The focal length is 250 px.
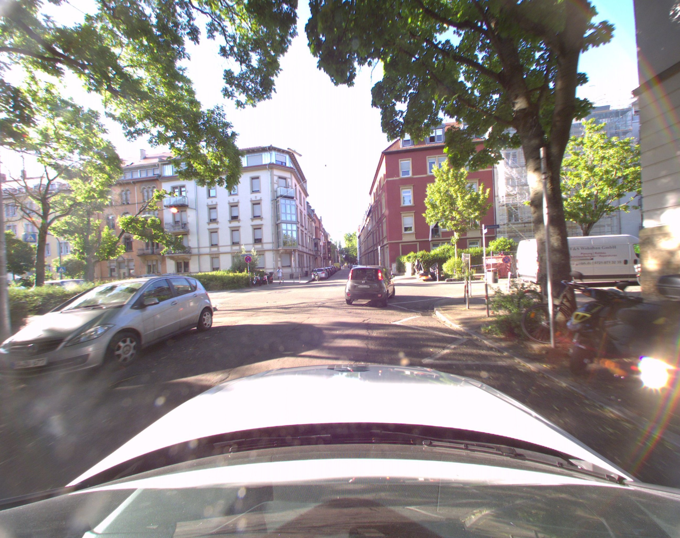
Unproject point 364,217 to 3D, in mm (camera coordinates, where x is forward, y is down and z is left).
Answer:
(66489, -12835, -5056)

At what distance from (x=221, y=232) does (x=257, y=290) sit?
19.3 m

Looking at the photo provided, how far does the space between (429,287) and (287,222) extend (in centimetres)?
2249

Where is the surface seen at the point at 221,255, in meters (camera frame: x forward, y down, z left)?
(34.10, -1.55, 16.52)

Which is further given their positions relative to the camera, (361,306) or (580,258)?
(580,258)

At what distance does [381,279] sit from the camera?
30.7 ft

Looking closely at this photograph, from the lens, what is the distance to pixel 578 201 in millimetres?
21496

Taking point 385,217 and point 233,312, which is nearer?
point 233,312

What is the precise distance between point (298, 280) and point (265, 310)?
19.6m

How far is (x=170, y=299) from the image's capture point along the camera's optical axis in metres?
5.71

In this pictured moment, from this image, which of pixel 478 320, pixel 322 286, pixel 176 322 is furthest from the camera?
pixel 322 286

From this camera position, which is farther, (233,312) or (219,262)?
(219,262)

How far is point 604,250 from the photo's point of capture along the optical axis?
38.8ft

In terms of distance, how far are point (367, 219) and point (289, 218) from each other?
1040 inches

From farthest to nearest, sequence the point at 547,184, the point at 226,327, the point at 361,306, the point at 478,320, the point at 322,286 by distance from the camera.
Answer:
the point at 322,286 → the point at 361,306 → the point at 226,327 → the point at 478,320 → the point at 547,184

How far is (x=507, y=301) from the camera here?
17.5 ft

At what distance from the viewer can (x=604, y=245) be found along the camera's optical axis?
11866mm

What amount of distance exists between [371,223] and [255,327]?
45.5m

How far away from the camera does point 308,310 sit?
8.84 metres

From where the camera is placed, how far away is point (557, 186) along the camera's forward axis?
15.9 ft

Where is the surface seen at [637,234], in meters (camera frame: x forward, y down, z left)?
(5.83, -0.76, -6.72)

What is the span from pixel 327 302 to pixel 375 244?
3377 centimetres

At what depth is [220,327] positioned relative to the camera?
23.3 feet
